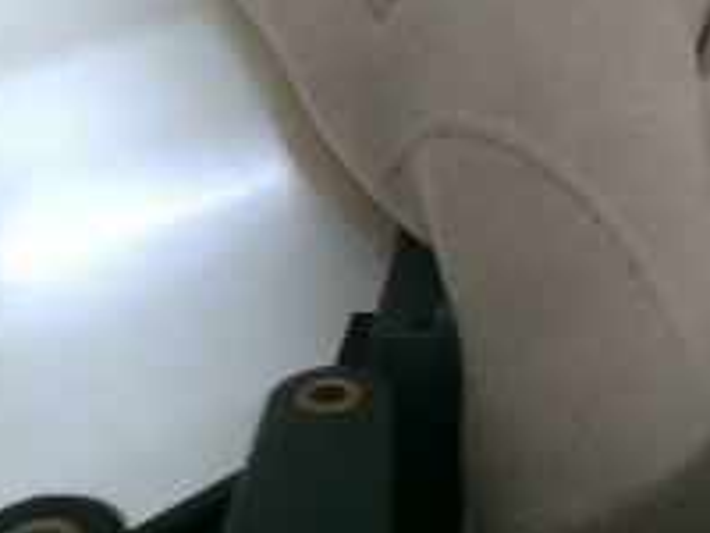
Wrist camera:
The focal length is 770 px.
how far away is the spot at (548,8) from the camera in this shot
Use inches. 3.4
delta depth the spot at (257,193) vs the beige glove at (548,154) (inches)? 2.5
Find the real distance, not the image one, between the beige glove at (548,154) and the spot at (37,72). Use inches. 4.4
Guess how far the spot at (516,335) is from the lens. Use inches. 3.0
